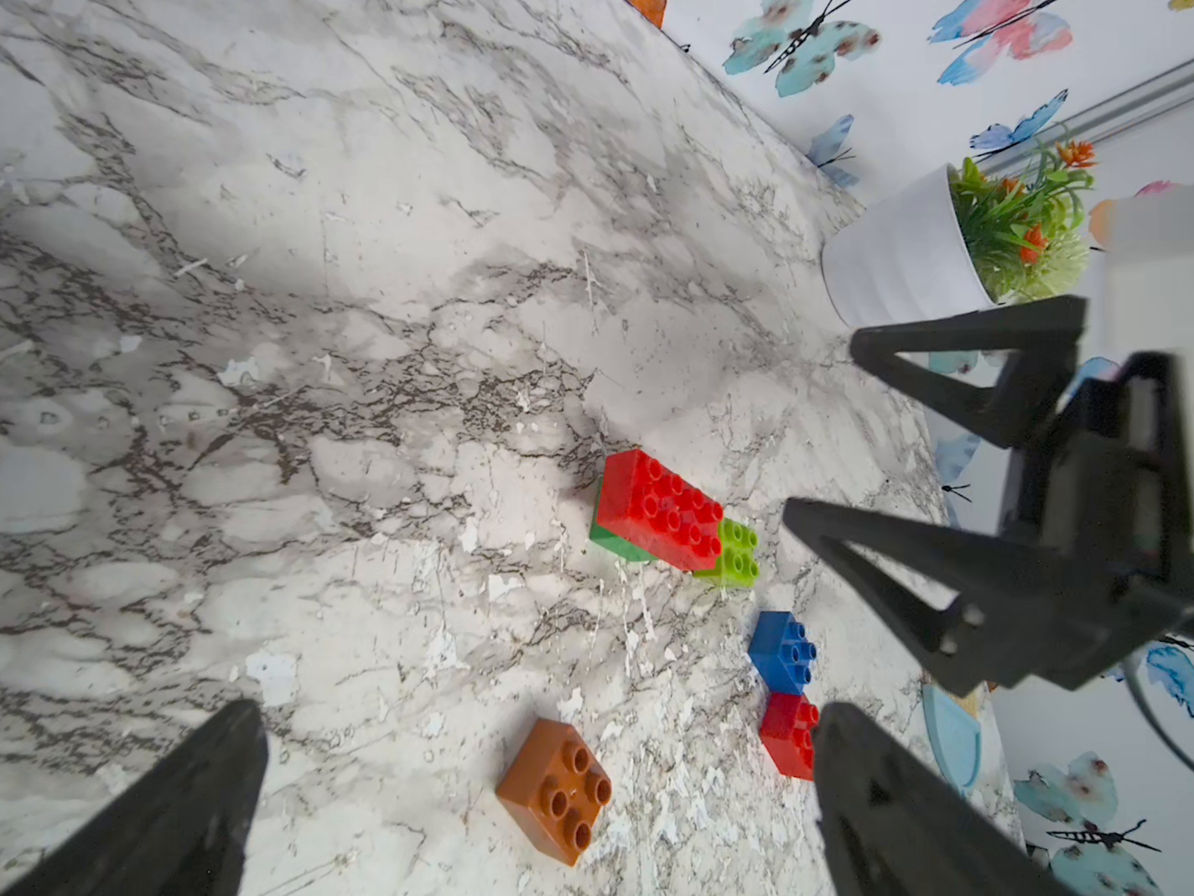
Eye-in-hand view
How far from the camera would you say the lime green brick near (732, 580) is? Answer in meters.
0.313 meters

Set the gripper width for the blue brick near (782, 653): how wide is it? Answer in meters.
0.041 meters

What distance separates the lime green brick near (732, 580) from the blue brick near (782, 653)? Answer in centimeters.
5.8 centimeters

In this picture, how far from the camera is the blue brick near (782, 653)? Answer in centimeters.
32.7 centimeters

